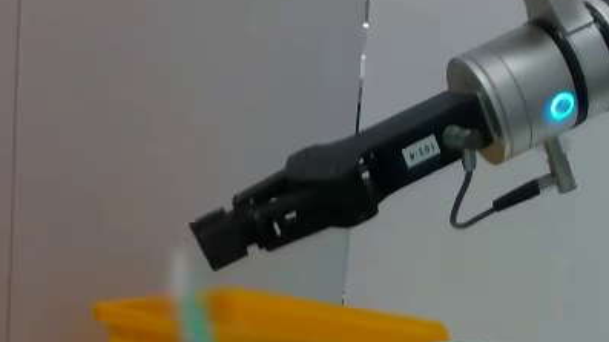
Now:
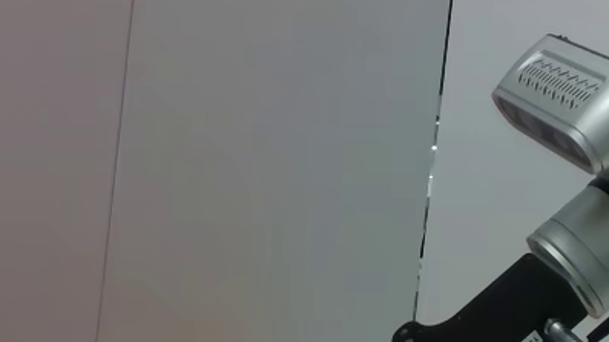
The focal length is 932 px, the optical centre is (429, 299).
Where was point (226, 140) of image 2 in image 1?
[139, 15]
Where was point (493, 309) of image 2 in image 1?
moved
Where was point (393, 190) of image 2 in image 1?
[324, 70]
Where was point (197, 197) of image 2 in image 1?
[111, 79]
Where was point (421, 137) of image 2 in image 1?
[351, 11]
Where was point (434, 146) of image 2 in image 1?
[366, 21]
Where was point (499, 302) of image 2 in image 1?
moved
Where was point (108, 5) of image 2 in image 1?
out of view
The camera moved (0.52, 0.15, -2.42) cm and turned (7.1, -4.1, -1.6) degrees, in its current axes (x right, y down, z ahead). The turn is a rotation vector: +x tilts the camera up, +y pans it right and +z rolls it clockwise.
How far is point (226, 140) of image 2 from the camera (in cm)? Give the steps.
Same point in image 1: (139, 15)
Lens distortion: small
Corrected for the turn = (139, 15) rotated by (-7.1, 4.1, 1.6) degrees = (224, 135)
Shift in y = 135 - 140 = -5 px, too small to triangulate
Depth by eye ≈ 70.9 cm
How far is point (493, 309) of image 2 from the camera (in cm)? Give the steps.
Same point in image 1: it moved, so can't triangulate
Depth by eye ≈ 48.3 cm
